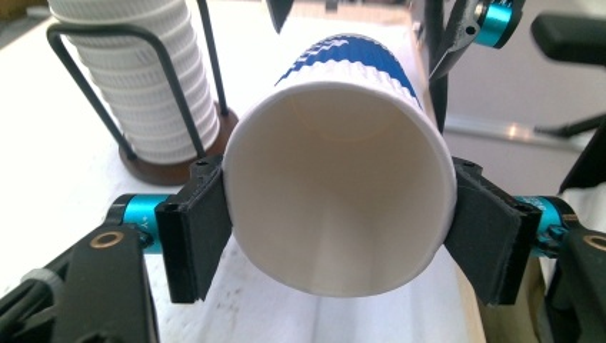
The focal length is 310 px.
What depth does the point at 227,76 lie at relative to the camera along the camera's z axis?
36.5cm

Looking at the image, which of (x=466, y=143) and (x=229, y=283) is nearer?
(x=229, y=283)

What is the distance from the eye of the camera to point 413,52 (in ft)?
1.32

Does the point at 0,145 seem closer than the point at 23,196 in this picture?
No

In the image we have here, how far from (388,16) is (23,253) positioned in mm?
518

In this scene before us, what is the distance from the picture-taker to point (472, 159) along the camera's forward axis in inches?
40.04

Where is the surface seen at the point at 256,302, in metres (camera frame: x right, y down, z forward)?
(-0.030, 0.084, 0.198)

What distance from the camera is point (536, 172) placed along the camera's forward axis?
96.8 centimetres

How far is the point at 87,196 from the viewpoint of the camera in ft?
0.83

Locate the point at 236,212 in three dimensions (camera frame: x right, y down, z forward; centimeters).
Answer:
(-2.0, 1.2, 9.5)

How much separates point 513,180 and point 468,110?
1.167 ft

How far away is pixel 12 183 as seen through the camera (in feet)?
0.86

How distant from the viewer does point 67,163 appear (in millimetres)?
277

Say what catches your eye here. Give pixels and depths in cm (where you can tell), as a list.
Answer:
- desk (43, 165): 27.5 cm
- paper cup (339, 200)

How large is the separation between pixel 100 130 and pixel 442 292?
0.33 m

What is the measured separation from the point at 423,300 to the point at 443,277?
0.074 ft

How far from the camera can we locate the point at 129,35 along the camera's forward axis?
173mm

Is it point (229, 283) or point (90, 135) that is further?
point (90, 135)
